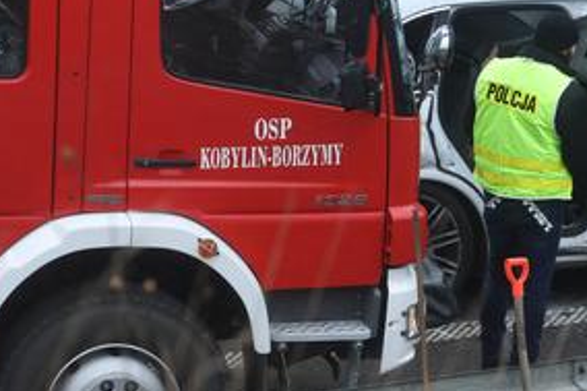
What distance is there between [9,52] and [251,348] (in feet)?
5.75

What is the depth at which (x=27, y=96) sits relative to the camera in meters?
14.4

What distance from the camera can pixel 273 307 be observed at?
609 inches

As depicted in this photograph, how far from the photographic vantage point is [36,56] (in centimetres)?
1438

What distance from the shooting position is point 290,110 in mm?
15047

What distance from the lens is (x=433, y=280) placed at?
1760 cm

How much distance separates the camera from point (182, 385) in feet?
49.7

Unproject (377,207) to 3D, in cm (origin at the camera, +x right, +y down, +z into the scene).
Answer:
(31, 5, 1541)

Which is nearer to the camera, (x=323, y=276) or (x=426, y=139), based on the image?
(x=323, y=276)

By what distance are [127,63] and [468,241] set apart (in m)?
5.51

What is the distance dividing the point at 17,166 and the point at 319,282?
57.1 inches

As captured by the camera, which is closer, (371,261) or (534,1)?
(371,261)

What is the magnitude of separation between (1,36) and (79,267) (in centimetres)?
102

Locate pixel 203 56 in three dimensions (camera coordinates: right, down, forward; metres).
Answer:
(-0.32, -0.49, 14.80)

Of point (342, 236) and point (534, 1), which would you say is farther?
point (534, 1)

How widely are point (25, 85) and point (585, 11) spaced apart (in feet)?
21.7

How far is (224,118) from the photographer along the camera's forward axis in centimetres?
1486

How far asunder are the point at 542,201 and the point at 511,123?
0.36 metres

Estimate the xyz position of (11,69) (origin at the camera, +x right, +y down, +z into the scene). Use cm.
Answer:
(-97, -43, 1438)

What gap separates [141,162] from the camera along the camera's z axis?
1469cm

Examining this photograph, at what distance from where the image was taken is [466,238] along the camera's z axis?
19.8 metres
